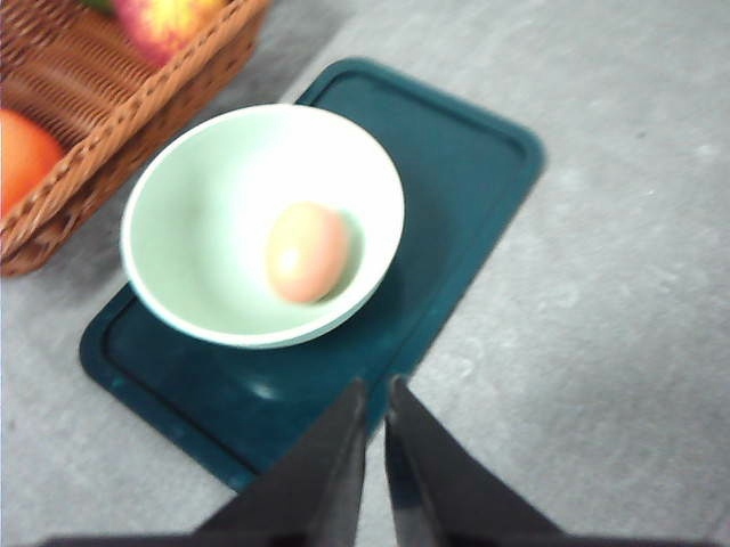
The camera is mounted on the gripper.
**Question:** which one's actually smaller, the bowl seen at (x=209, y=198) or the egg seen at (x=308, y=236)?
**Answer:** the egg

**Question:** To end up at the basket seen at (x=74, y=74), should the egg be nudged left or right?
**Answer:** left

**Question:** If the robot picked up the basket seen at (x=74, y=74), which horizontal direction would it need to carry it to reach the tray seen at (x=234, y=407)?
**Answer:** right

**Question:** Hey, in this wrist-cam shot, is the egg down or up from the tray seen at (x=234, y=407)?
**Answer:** up

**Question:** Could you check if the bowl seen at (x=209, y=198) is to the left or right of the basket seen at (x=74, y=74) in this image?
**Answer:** right

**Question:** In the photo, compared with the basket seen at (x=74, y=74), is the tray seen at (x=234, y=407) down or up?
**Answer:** down

